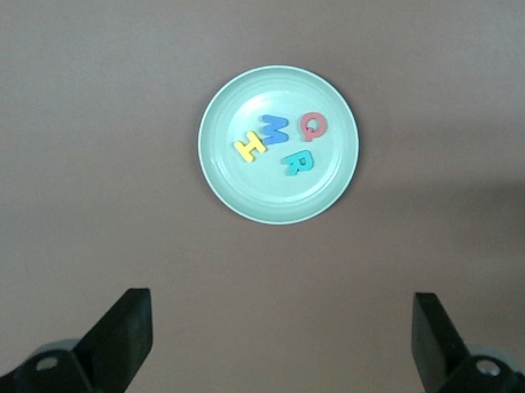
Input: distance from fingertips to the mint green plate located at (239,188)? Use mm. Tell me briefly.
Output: The mint green plate located at (239,188) sits 420 mm from the gripper's fingertips.
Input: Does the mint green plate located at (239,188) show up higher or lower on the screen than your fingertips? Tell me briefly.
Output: In the photo, the mint green plate located at (239,188) appears higher than the fingertips.
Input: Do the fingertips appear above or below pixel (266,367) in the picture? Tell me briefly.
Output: The fingertips appear above pixel (266,367) in the picture.
